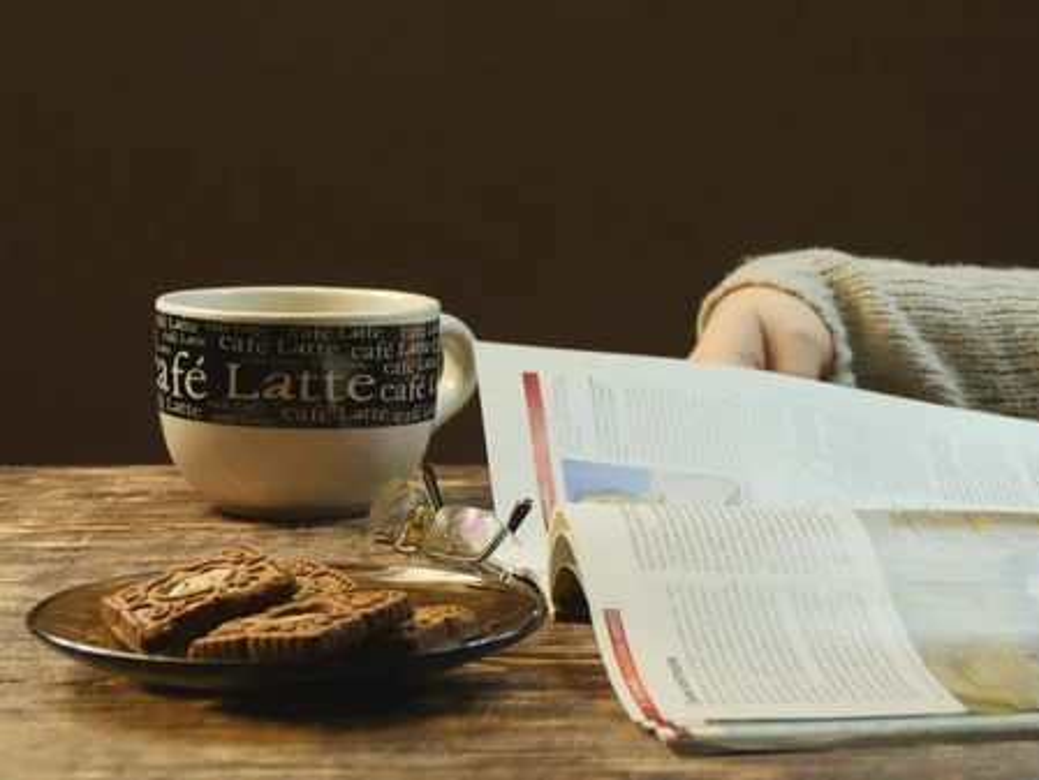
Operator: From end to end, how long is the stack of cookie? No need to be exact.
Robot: 112 millimetres.
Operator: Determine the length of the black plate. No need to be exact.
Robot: 155 millimetres.
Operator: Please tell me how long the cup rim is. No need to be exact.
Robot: 109 millimetres.
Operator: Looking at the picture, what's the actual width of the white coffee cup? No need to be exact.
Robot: 119 millimetres.
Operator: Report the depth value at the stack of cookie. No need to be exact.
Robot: 789 millimetres.
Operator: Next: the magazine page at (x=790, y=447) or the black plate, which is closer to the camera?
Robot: The black plate.
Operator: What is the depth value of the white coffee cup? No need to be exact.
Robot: 988 millimetres.
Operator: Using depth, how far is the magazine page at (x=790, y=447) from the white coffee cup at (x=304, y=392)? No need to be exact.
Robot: 198 millimetres.
